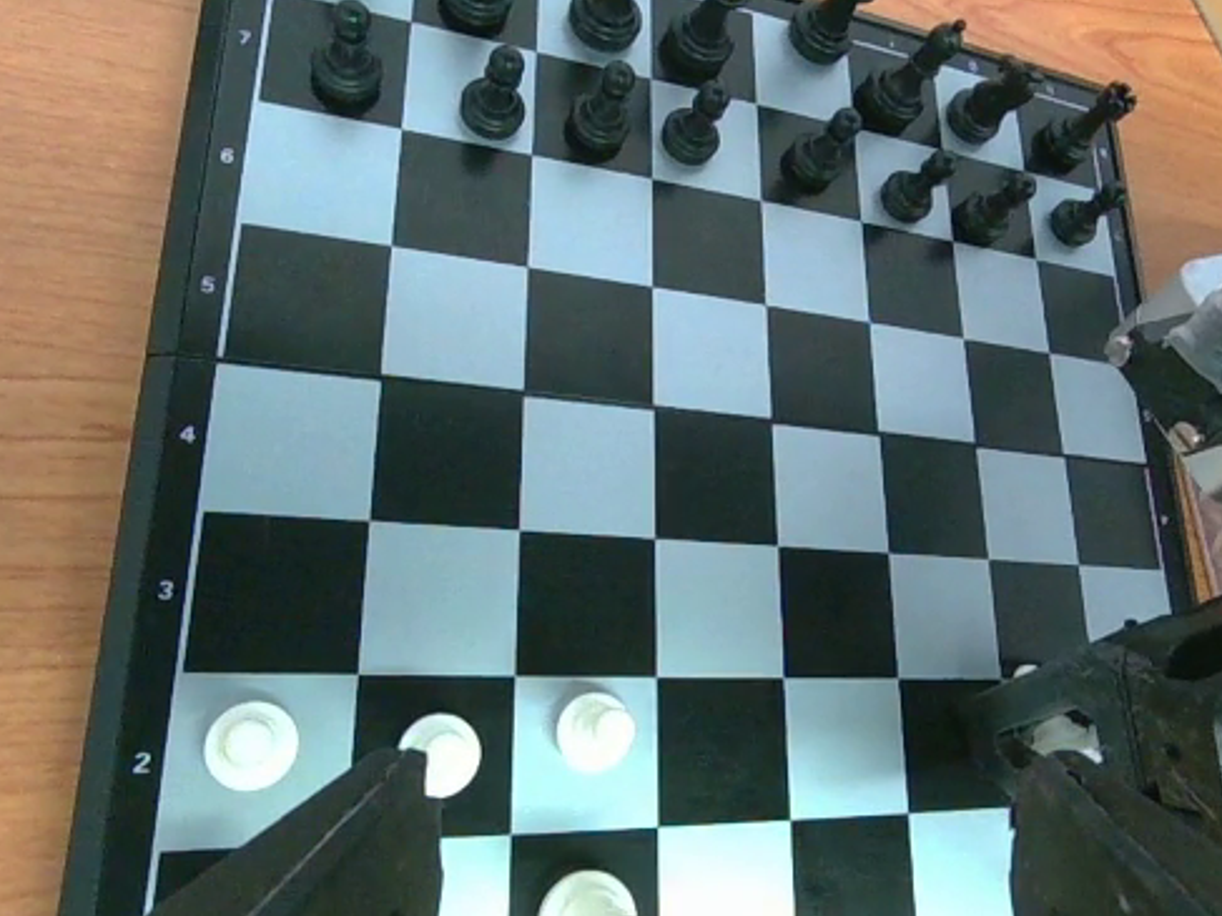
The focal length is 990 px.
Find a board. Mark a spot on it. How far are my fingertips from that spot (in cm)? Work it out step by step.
Where the fingertips would meet: pixel (728, 816), depth: about 9.5 cm
Board: pixel (676, 483), depth: about 23.4 cm
Ahead = object depth - fingertip depth = 23.4 - 9.5 = 13.9 cm
Right of the fingertips: about -1.1 cm
Down from the fingertips: about -2.9 cm
Straight-line distance = sqrt(ahead^2 + right^2 + down^2) = sqrt(13.9^2 + (-1.1)^2 + (-2.9)^2) = 14.2 cm
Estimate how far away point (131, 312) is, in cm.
21.3
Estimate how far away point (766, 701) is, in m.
0.23
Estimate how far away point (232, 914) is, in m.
0.06
